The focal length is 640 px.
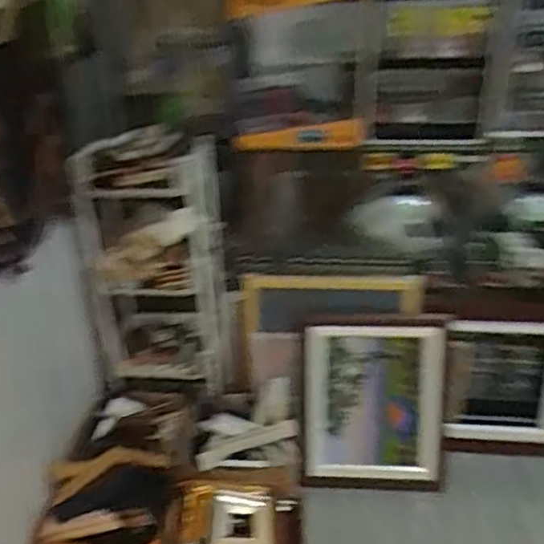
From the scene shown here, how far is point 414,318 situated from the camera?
1.86 meters

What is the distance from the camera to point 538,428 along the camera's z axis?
6.537 ft

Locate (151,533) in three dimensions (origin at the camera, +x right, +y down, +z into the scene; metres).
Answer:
(-0.276, 0.599, 1.414)

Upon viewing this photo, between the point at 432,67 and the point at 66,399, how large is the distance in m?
1.30

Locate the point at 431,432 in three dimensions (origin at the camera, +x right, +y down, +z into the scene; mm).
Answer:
(469, 474, 1890)

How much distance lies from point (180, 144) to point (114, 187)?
197 millimetres

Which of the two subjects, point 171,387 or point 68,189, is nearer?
point 68,189

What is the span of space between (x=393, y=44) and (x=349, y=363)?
86.3cm

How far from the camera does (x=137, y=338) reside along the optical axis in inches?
74.77

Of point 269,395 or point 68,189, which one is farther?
point 269,395

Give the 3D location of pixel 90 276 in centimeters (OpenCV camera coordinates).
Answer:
(-48.7, 1.2, 168.3)

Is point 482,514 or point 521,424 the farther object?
point 521,424

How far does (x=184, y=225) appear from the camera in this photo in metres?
1.75

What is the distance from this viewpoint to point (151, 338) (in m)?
1.91

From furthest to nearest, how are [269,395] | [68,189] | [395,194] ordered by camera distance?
[395,194]
[269,395]
[68,189]

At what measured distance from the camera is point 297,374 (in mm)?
1898

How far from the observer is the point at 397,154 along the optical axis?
1.81m

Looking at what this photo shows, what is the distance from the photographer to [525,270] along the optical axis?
6.017ft

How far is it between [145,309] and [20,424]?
50.0 cm

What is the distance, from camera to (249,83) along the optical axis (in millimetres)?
1795

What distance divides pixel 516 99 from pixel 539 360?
2.599ft

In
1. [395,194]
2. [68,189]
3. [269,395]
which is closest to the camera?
[68,189]

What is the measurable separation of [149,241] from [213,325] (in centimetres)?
38.0
